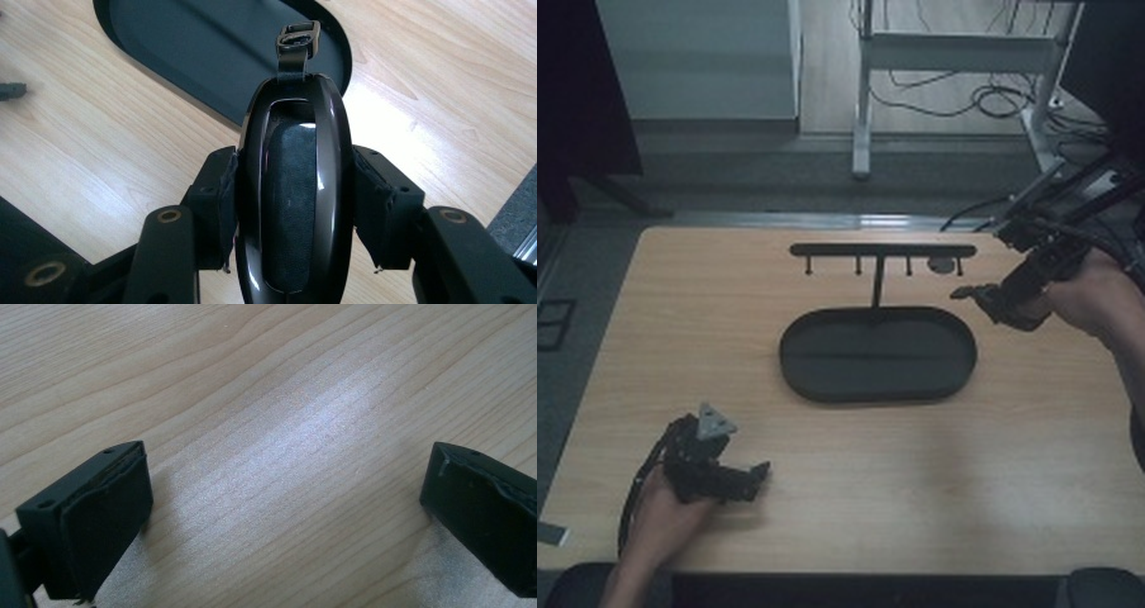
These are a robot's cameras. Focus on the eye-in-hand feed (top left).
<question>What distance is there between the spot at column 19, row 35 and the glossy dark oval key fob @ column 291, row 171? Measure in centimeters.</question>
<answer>40.7 centimeters</answer>
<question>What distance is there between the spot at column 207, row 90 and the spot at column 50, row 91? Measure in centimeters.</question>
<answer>18.7 centimeters</answer>
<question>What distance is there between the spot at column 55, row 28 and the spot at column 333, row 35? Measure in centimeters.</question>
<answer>32.7 centimeters</answer>
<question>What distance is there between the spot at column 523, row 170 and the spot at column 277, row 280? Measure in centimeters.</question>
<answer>36.4 centimeters</answer>
